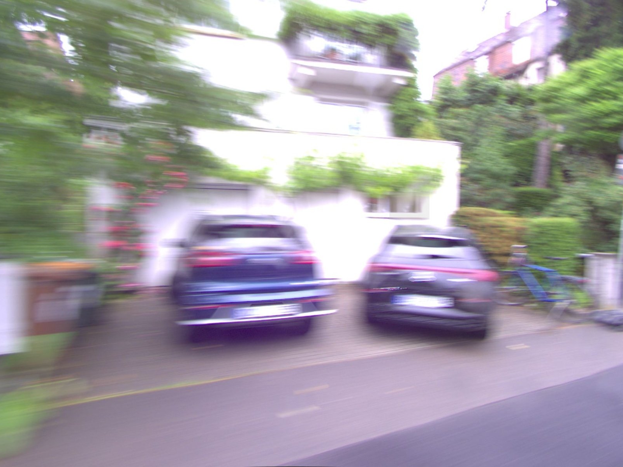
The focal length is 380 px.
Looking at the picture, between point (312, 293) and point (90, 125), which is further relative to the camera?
point (312, 293)

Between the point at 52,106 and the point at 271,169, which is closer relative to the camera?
the point at 52,106

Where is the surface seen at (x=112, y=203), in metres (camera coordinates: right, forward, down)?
(-4.16, 7.84, -0.60)

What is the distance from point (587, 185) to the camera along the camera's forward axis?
9397mm

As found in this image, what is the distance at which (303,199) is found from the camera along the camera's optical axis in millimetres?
9176

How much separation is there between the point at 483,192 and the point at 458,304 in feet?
31.9

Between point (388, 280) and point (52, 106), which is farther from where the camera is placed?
point (388, 280)

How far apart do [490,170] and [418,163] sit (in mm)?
2990

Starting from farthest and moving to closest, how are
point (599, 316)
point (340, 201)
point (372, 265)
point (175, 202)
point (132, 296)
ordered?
point (340, 201) > point (175, 202) > point (132, 296) > point (599, 316) > point (372, 265)

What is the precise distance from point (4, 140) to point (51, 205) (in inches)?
128

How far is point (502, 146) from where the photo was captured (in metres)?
13.5

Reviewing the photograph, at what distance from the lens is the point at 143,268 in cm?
817

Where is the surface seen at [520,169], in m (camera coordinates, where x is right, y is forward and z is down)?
(7.00, 13.18, -2.07)

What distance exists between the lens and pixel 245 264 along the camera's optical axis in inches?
164

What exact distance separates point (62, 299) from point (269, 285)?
216cm

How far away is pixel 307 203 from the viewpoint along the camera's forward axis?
9214 millimetres

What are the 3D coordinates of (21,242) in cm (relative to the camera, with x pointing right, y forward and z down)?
(-445, 568, 13)

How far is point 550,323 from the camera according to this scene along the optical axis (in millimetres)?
6165

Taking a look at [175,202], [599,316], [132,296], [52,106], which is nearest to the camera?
[52,106]

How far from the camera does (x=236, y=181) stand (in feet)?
27.2

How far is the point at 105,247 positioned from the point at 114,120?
553 cm

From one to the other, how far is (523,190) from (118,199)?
11.1m

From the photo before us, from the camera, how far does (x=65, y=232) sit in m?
6.64
